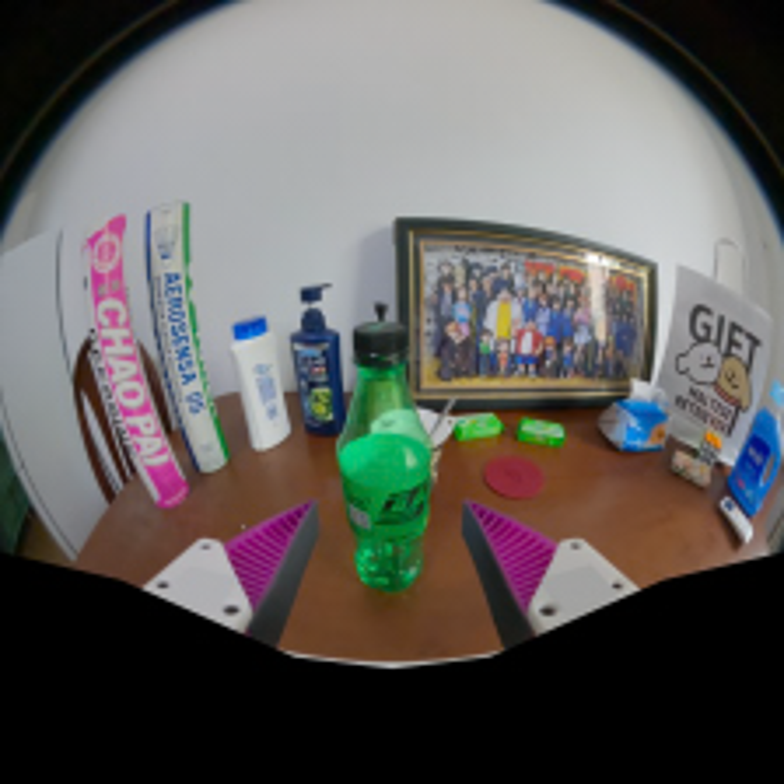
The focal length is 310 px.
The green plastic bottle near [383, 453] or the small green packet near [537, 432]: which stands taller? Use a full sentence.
The one that's taller is the green plastic bottle.
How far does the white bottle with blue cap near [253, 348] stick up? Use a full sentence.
The white bottle with blue cap near [253, 348] stands 0.199 meters high.
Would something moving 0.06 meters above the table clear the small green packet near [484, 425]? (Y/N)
Y.
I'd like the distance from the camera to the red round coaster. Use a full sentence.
From the lens, the red round coaster is about 0.409 meters away.
